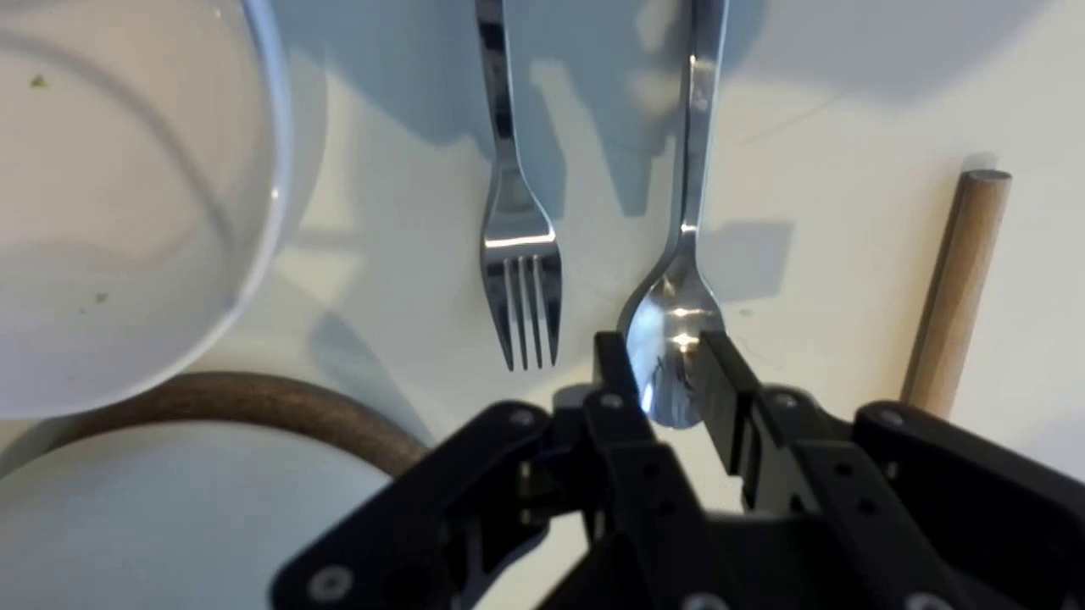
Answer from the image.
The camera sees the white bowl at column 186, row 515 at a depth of 0.18 meters.
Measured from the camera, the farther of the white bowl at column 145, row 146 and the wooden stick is the wooden stick.
